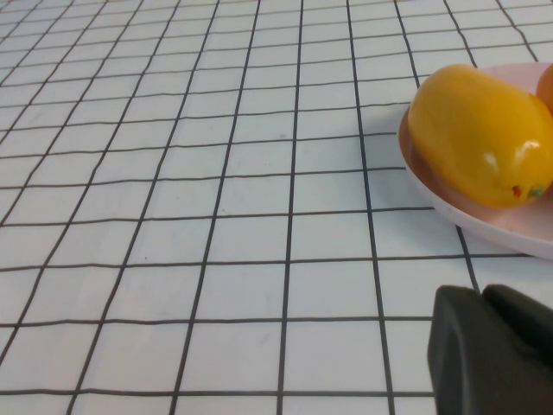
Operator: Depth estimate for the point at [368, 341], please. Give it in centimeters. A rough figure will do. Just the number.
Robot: 25
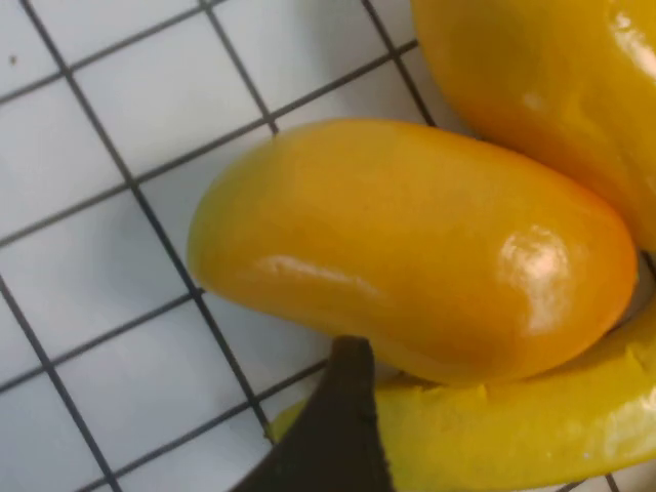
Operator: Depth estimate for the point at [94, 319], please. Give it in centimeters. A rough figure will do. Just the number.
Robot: 19
